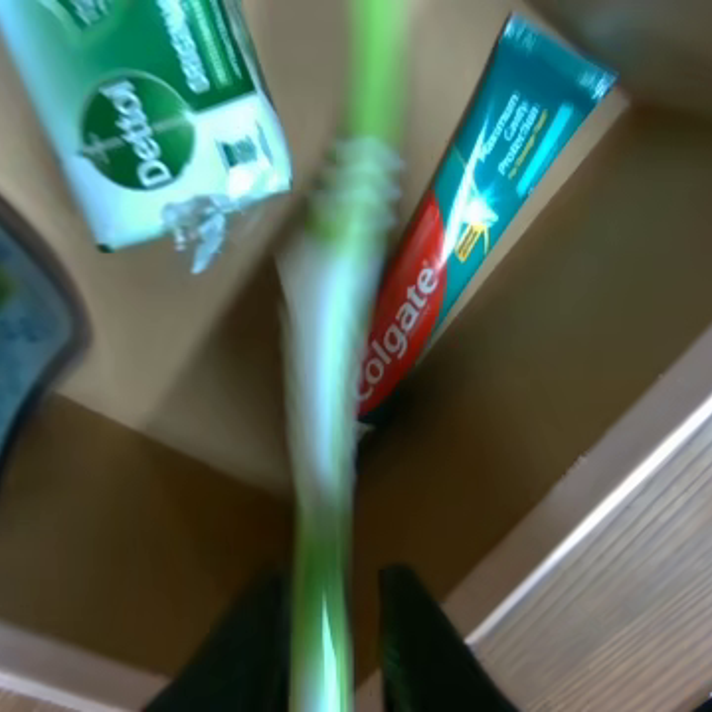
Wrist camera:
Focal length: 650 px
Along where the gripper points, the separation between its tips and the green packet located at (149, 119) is 93mm.
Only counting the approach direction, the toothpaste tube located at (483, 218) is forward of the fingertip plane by 122mm.
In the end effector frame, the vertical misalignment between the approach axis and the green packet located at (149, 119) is 56mm up.
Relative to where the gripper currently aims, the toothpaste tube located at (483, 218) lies 44mm to the right and 25mm up.
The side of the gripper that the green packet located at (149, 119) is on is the left.
